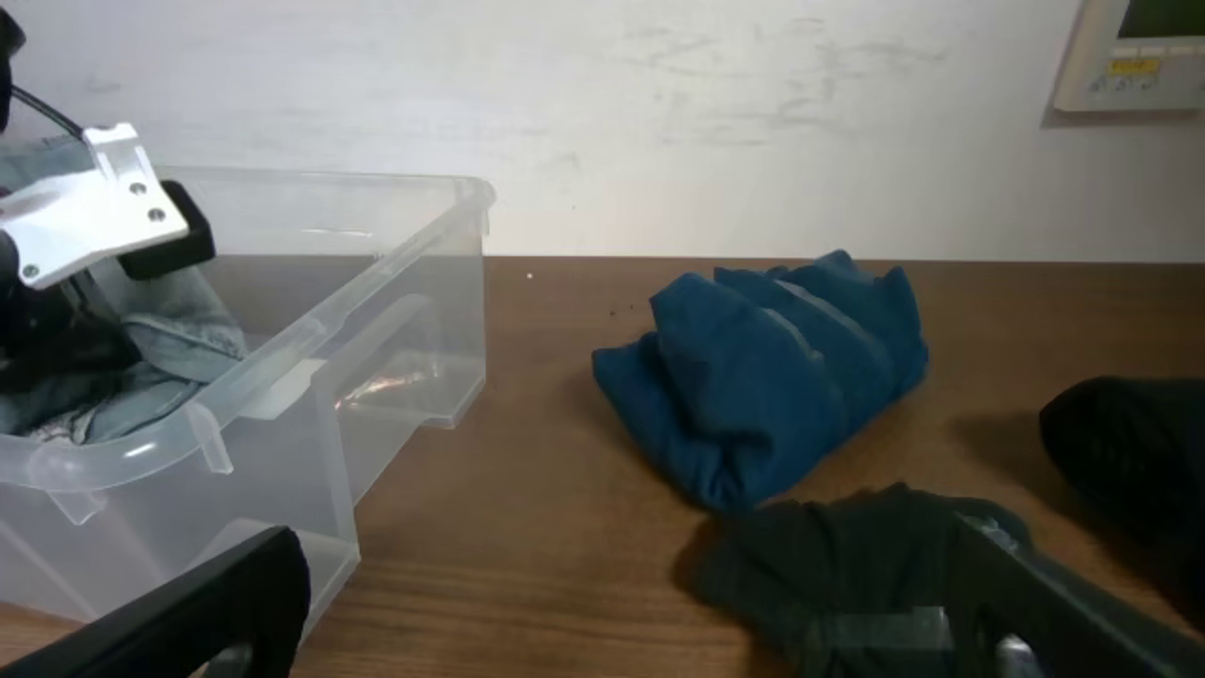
If this photo were flipped top to bottom, which half would the part of the black garment near (814, 562) appear in, left or right?
=> Right
Does the part of the blue garment near (784, 349) lie within pixel columns 0 to width / 2?
=> No
